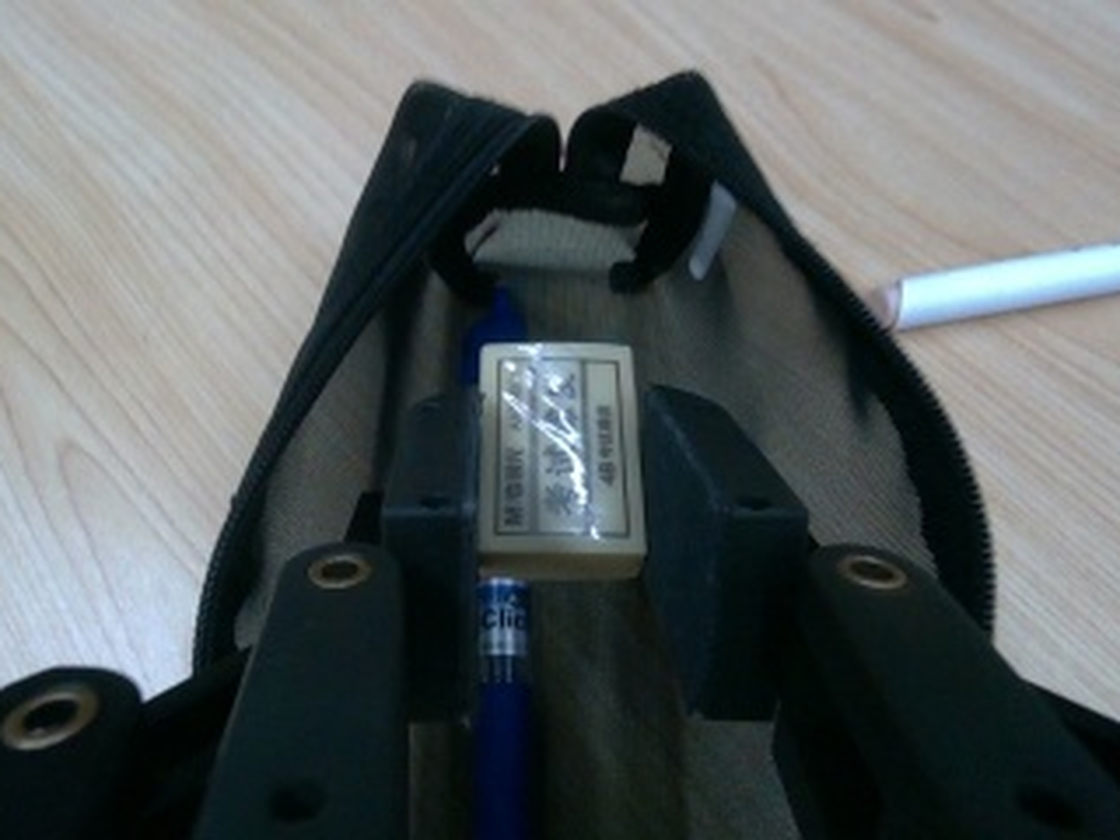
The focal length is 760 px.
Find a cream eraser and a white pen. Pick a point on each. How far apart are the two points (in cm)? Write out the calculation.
Cream eraser: pixel (558, 435), depth ≈ 9.6 cm
White pen: pixel (1058, 274), depth ≈ 18.8 cm
Offset across the image ≈ 13.9 cm
Depth offset = 18.8 - 9.6 = 9.2 cm
Straight-line distance = √(offset across the image² + depth offset²) = √(13.9² + 9.2²) = 16.7 cm
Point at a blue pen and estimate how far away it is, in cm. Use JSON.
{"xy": [498, 645], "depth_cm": 15.0}
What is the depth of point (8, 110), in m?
0.229
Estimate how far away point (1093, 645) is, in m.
0.160
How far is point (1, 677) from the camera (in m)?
0.160
